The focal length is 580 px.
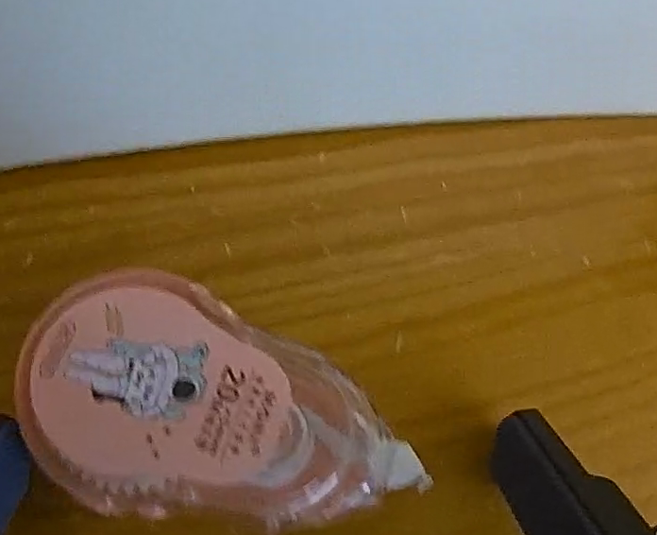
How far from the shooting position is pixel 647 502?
11.4 cm

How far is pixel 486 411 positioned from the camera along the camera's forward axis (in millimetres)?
123

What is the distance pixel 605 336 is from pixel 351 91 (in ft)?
0.290

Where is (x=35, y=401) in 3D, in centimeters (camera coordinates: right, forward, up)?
(-5.3, 9.6, -2.5)

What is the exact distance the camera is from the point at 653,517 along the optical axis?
0.112 meters

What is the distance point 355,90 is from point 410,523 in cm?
10.1

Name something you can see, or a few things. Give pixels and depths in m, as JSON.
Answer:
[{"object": "pink correction tape dispenser", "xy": [188, 406], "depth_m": 0.098}, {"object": "white bin", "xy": [255, 0], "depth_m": 0.109}]

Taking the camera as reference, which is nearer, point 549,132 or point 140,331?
point 140,331

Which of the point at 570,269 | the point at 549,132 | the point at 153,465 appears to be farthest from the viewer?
the point at 549,132

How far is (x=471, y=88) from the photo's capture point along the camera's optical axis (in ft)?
0.484

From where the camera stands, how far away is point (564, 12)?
125 millimetres

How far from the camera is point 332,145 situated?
0.510 feet

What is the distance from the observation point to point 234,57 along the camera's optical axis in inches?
4.82

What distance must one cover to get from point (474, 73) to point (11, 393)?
136mm

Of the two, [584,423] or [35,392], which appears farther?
[584,423]

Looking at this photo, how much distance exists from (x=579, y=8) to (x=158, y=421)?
0.132 m

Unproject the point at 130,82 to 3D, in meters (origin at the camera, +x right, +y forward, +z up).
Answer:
(-0.044, 0.122, 0.042)

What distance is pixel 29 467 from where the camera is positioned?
0.102m
